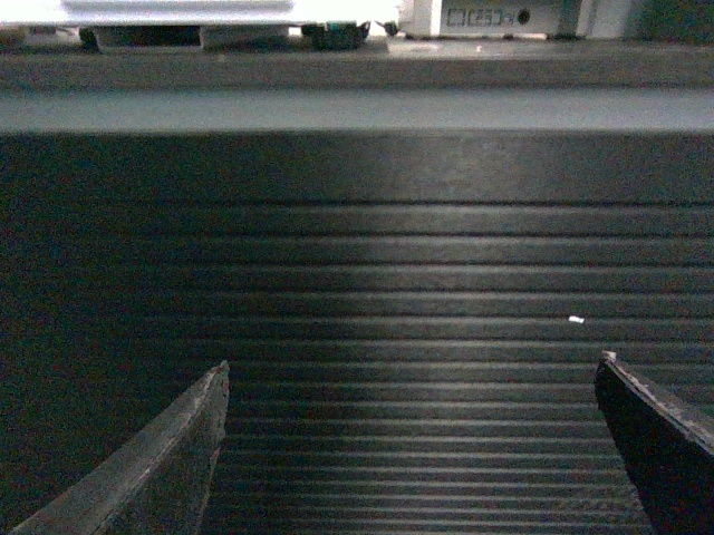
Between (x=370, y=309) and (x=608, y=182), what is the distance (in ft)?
0.565

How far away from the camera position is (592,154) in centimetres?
26.0

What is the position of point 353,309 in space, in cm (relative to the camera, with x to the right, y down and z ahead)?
(-0.9, 2.4, 32.3)

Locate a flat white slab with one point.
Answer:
(184, 15)

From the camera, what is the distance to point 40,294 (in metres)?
0.313

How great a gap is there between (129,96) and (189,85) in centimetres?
3.6

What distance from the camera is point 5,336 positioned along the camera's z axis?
30.8 centimetres

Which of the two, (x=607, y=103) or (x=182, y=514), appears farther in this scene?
(x=607, y=103)

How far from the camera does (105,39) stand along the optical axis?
0.827ft

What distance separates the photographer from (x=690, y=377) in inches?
13.49

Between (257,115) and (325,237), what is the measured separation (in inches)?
3.34

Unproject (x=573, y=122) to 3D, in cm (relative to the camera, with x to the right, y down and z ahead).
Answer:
(11.9, -8.8, 25.4)

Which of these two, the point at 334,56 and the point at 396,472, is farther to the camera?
the point at 396,472

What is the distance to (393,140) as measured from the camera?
0.260 m

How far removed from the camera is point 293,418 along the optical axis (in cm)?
38.1

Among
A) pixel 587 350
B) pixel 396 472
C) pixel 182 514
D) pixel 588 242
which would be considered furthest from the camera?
pixel 396 472

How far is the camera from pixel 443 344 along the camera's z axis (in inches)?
13.26

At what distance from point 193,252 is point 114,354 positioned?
0.381ft
